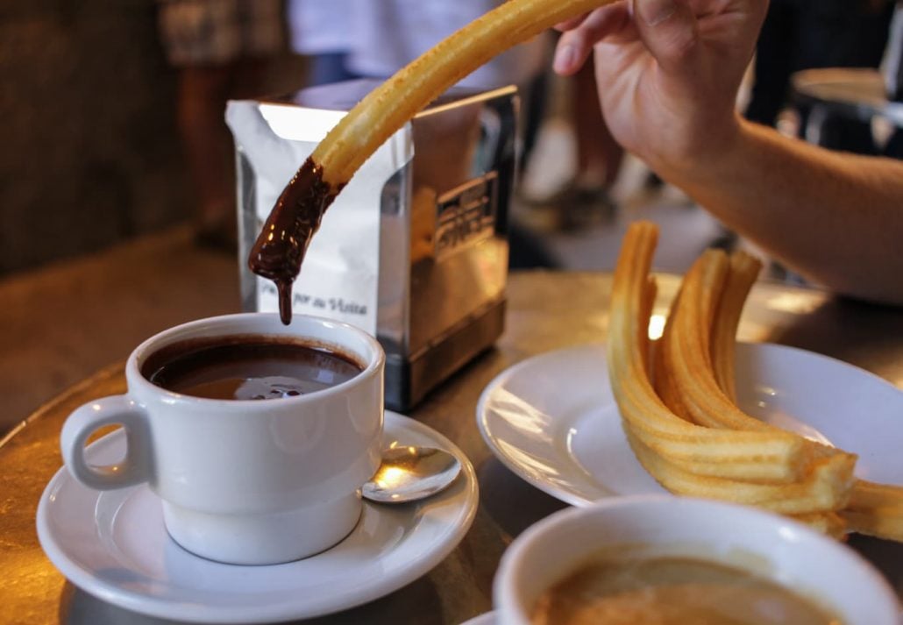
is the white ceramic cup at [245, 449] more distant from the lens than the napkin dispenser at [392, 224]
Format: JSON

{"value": false}

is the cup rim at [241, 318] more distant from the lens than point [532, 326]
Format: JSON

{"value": false}

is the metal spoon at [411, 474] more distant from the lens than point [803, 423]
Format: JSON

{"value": false}

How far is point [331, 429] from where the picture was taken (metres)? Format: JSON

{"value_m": 0.476}

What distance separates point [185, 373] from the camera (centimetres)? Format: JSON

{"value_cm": 50.2}

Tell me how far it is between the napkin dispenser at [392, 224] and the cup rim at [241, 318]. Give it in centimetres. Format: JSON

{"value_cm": 8.8}

